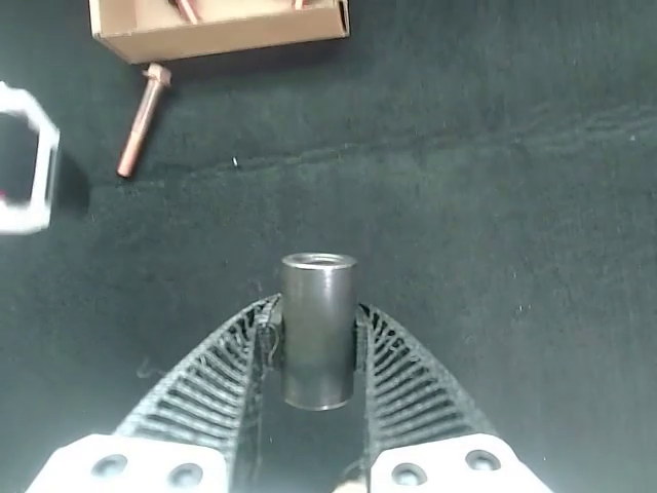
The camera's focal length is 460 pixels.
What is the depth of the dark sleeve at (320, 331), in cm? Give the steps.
True size ≈ 1.9 cm
Endpoints: (284, 331), (354, 331)
Size in pixels = 354 − 284 = 70 px
Depth = focal length × true size / size in pixels = 460 × 1.9 / 70 = 12.5 cm
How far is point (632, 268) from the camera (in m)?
0.276
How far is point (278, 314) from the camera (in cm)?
12.8
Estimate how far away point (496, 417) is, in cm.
28.2
